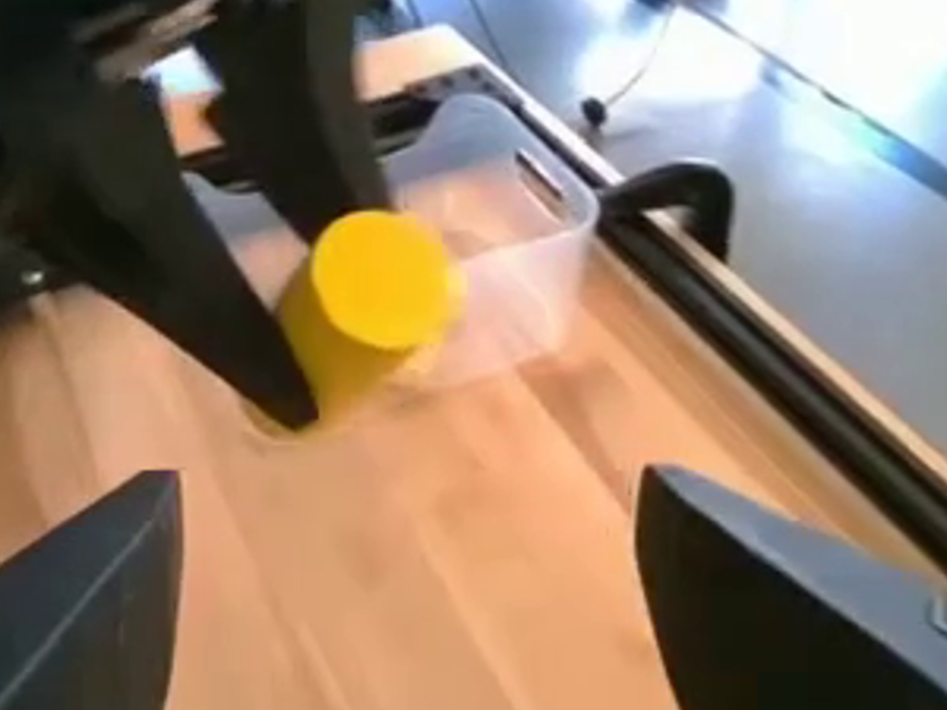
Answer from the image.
true width of the smooth yellow cylinder (millimetres)	38
